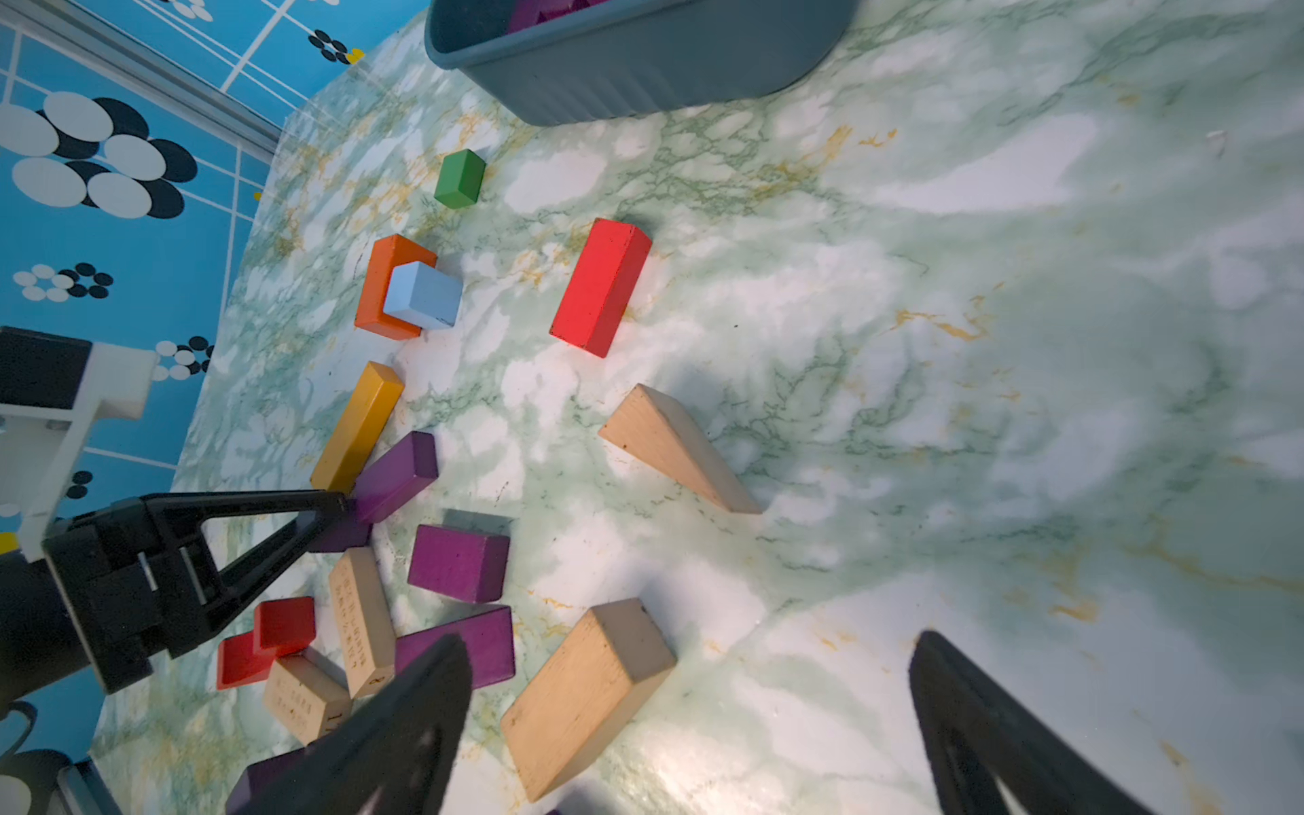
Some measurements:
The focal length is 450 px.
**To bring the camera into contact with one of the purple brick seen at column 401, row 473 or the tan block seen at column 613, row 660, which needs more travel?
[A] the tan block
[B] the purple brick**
B

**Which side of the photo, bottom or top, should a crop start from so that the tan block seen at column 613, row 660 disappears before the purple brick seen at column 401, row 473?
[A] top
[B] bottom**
B

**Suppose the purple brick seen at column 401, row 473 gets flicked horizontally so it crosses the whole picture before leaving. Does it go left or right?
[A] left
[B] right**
B

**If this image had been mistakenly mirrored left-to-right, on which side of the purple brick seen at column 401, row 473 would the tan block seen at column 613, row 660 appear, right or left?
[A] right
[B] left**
B

